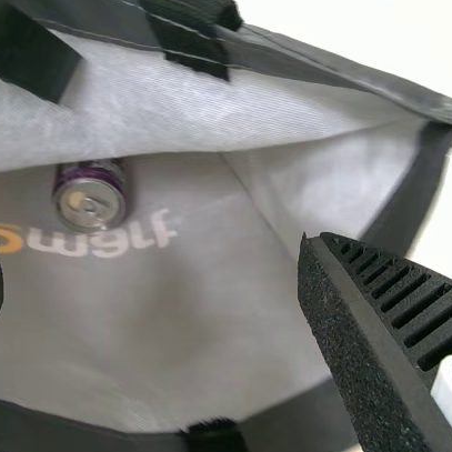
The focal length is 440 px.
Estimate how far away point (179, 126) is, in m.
0.185
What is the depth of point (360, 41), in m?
0.340
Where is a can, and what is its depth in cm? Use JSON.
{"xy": [90, 187], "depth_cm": 32.9}
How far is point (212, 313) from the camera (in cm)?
25.9
